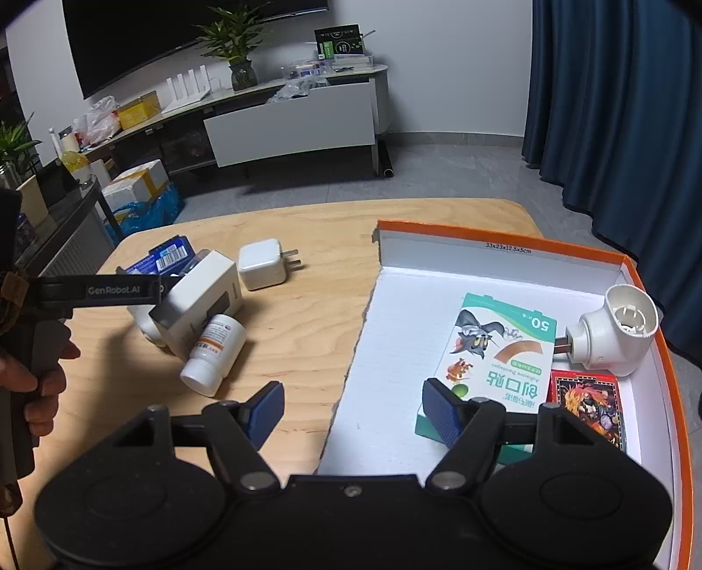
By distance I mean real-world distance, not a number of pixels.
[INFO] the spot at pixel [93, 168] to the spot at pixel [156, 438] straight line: 64 inches
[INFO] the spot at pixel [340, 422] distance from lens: 8 inches
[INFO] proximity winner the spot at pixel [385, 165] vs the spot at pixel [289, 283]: The spot at pixel [289, 283]
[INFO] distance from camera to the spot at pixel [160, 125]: 40 inches
